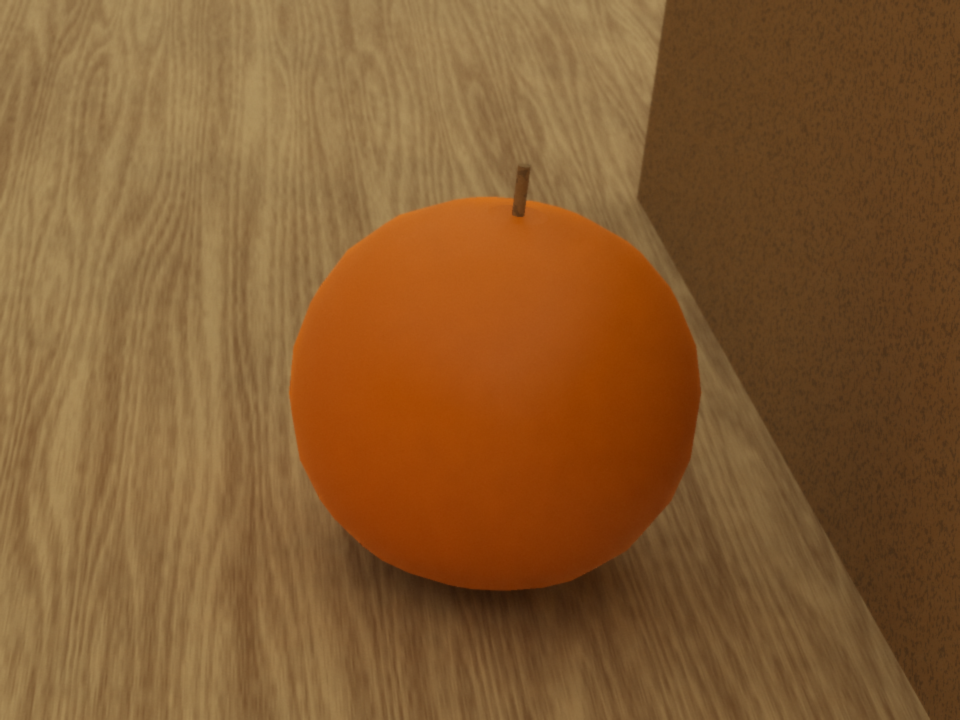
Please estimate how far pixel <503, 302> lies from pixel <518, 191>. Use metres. approx. 0.030 meters
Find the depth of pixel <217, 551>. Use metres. approx. 0.525 meters
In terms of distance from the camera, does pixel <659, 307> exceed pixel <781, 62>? no
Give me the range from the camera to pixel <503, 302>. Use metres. approx. 0.484 meters
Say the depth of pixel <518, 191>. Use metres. approx. 0.503 meters
